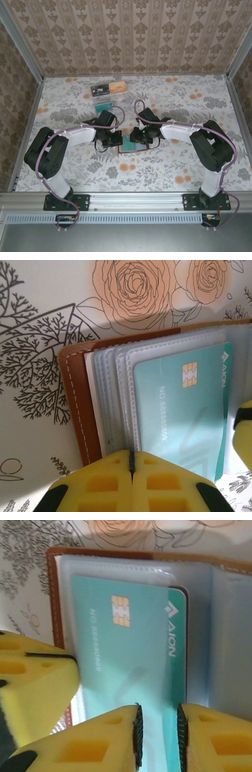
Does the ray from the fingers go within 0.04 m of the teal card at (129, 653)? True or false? true
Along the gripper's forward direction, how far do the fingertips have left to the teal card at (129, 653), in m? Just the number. 0.020
